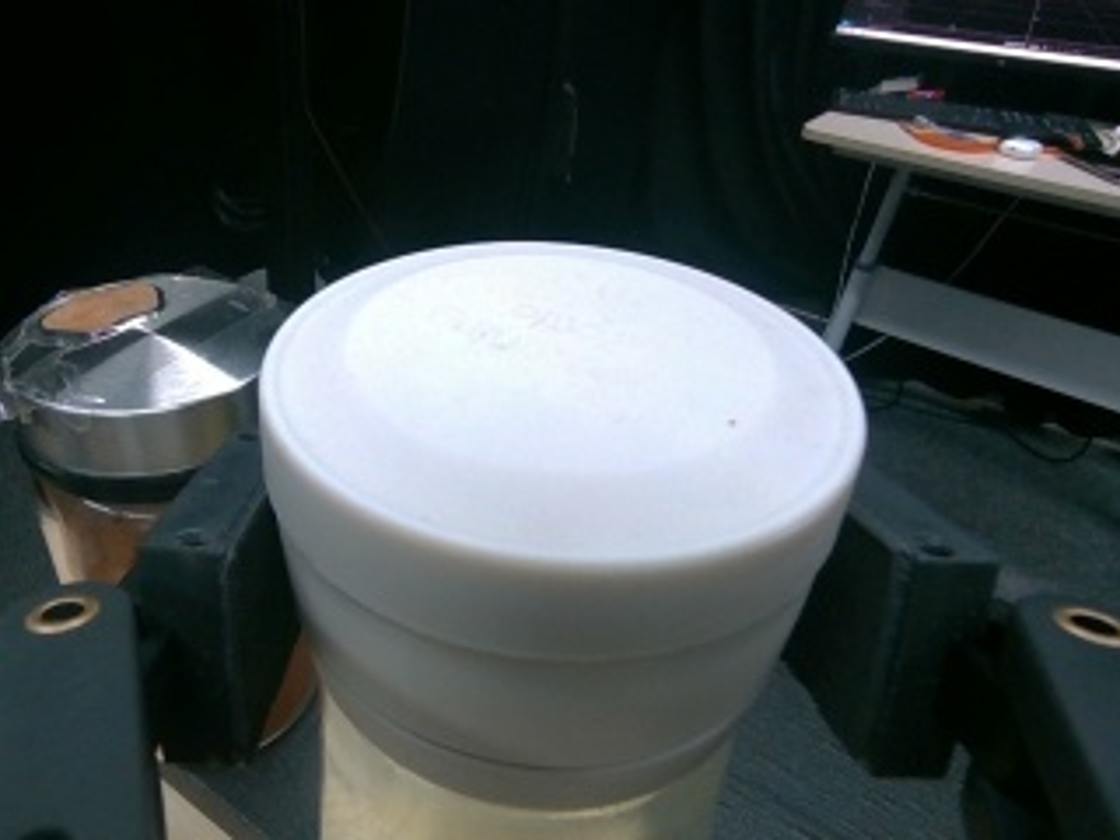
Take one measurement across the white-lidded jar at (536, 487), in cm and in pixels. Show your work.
Physical size ≈ 6.1 cm
Endpoints: (438, 783), (614, 255)
Size in pixels = √((614 - 438)² + (783 - 255)²) = 557 px
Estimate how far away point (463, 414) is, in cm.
6.8
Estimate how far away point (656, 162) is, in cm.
219.1
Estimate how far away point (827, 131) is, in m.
1.40
